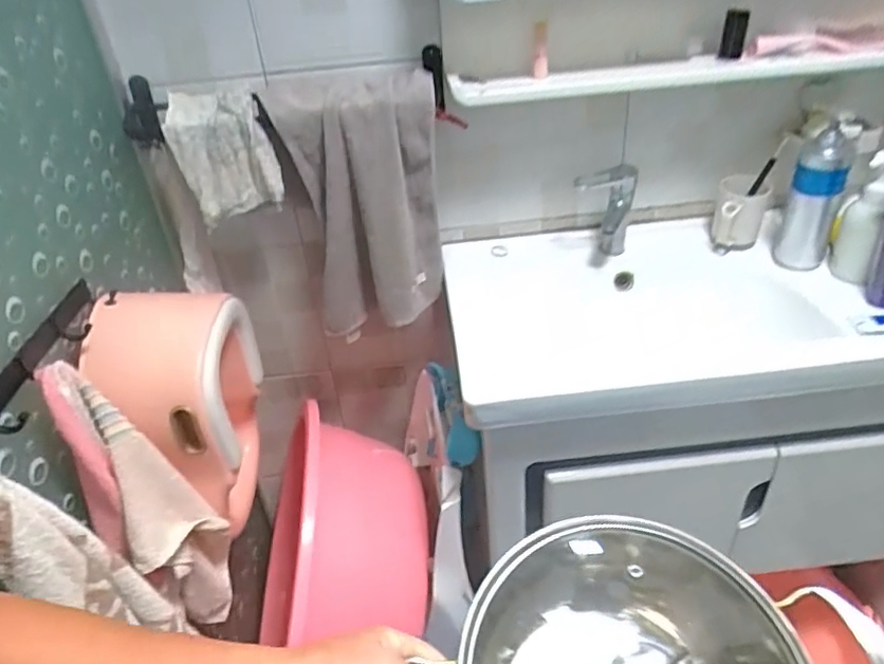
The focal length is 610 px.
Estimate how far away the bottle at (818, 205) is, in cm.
98.6
